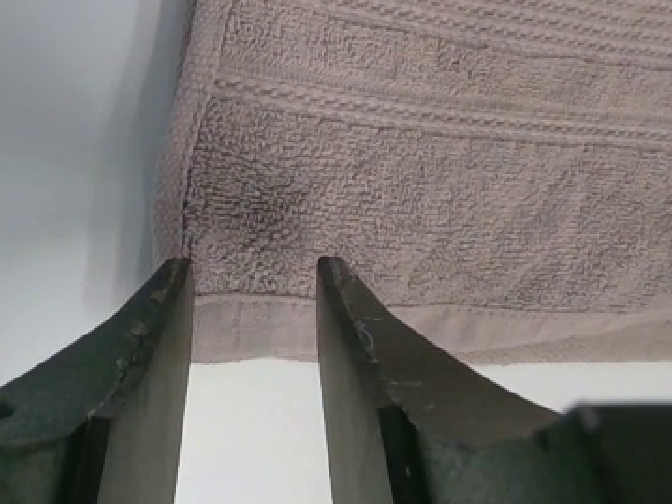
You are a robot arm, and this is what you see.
The point at (364, 375) appears at a camera distance of 9.1 centimetres.
Between the point at (399, 418) and the point at (141, 343), the nearer to the camera turns out to be the point at (399, 418).
In this photo, of the point at (255, 323) and the point at (427, 317), the more distant one is the point at (427, 317).
